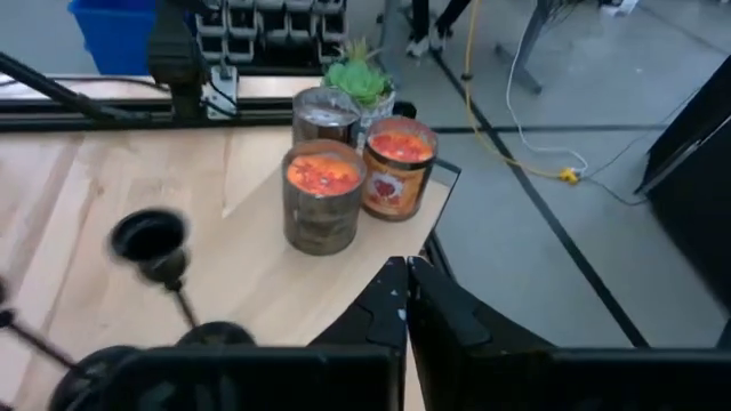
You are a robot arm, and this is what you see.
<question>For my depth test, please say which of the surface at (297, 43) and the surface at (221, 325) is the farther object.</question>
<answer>The surface at (297, 43).</answer>
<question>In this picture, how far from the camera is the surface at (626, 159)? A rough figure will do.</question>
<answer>2.4 meters.</answer>
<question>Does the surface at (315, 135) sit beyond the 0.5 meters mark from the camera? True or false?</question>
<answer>False.</answer>
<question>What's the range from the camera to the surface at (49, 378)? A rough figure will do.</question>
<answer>0.4 meters.</answer>
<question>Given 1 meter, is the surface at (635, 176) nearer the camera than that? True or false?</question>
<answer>False.</answer>
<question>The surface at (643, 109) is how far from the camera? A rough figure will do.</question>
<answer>2.9 meters.</answer>
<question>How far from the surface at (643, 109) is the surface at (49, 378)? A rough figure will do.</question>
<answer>3.7 meters.</answer>
